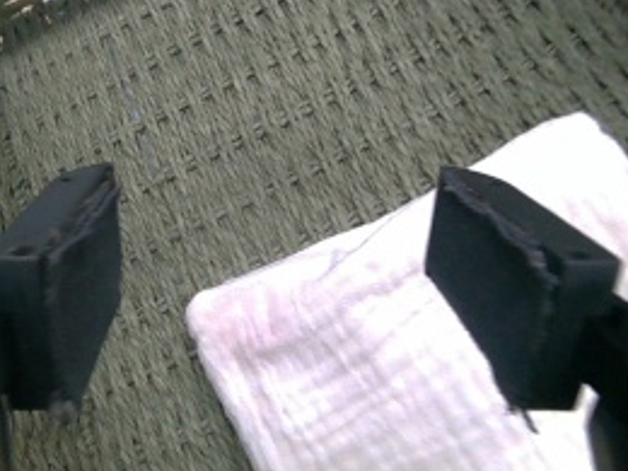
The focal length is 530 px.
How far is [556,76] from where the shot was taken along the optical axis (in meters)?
0.212

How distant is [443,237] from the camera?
96 mm

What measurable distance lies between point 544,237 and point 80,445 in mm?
172

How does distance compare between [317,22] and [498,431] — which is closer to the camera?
[498,431]

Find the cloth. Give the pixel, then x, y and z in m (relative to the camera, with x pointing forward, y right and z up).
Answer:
(406,349), at (0.162, 0.027, -0.034)

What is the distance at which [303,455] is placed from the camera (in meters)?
0.159

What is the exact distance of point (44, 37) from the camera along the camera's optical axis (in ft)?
0.767

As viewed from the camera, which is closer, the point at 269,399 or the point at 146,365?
the point at 269,399

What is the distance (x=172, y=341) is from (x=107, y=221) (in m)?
0.112

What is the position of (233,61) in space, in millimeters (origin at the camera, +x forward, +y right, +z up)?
(223, -35, 76)

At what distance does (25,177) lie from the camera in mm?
215

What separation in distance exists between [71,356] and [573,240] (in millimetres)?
74

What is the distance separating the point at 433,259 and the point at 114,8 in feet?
0.695

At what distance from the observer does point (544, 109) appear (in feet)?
0.684

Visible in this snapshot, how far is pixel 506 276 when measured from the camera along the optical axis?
8.1 cm

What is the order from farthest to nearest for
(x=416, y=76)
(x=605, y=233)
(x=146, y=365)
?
1. (x=416, y=76)
2. (x=146, y=365)
3. (x=605, y=233)

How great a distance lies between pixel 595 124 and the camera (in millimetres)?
158

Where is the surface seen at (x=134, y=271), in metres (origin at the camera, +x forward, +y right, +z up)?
(0.200, -0.071, -0.014)
